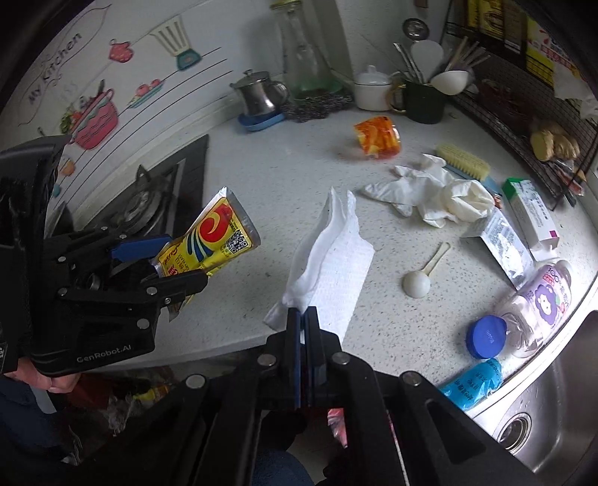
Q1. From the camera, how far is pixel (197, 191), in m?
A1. 0.368m

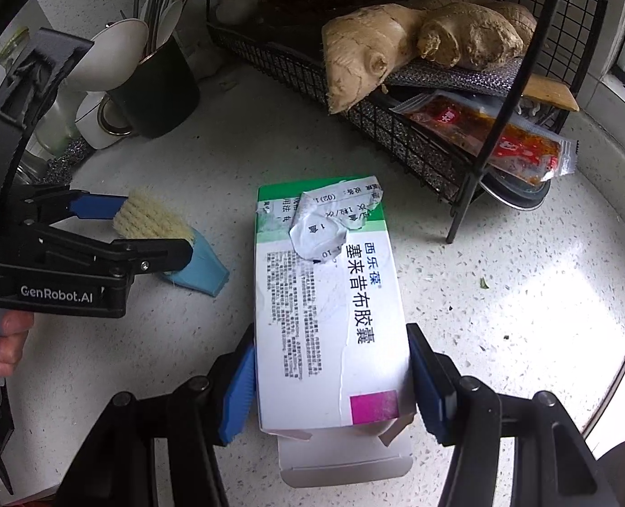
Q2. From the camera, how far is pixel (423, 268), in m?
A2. 0.179m

